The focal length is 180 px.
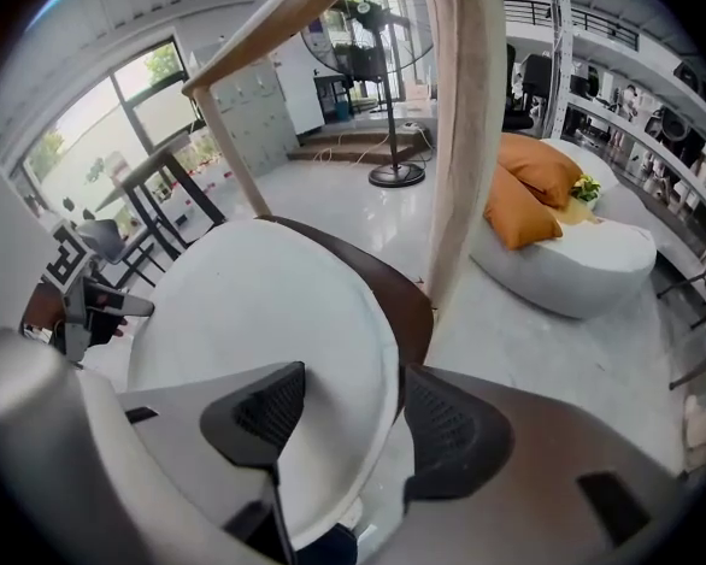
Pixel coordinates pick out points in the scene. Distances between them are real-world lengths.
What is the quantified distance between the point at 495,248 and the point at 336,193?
1.17m

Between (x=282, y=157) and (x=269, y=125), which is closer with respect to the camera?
(x=269, y=125)

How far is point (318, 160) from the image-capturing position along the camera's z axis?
6.607ft

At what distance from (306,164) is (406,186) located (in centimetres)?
155.6

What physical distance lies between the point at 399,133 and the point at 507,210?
5.503ft

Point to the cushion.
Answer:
[265, 315]

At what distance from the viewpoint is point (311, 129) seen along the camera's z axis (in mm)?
2399

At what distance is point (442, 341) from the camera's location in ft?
1.81

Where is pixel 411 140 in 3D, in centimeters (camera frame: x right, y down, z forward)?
(57.0, -139.3, 146.0)

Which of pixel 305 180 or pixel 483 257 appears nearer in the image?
pixel 483 257

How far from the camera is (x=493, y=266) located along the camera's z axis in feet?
1.93

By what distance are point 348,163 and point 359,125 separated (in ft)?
3.06

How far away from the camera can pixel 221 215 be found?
126.7 cm

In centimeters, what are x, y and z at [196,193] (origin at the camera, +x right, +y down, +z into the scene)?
(-115.3, -63.7, 102.4)

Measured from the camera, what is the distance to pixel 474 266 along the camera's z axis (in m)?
0.67

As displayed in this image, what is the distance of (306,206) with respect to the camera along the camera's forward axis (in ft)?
4.28

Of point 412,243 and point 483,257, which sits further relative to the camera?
point 412,243

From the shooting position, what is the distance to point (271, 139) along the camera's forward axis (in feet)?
6.95
